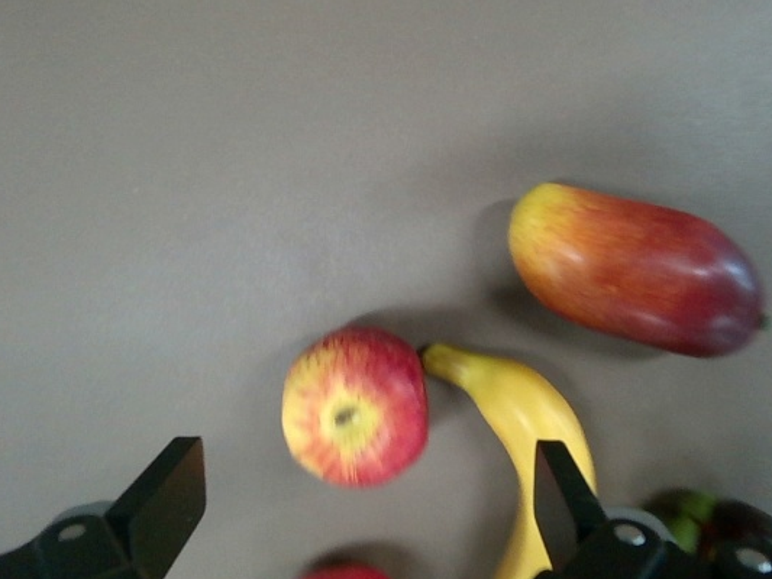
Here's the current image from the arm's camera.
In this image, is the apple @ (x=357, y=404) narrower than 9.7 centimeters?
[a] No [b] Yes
[b]
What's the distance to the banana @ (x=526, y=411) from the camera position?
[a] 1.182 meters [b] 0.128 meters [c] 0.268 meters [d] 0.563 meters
[c]
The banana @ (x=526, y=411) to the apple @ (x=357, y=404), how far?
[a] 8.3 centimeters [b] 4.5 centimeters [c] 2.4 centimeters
[a]
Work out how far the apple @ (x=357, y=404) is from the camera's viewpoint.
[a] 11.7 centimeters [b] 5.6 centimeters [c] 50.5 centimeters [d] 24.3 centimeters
[d]
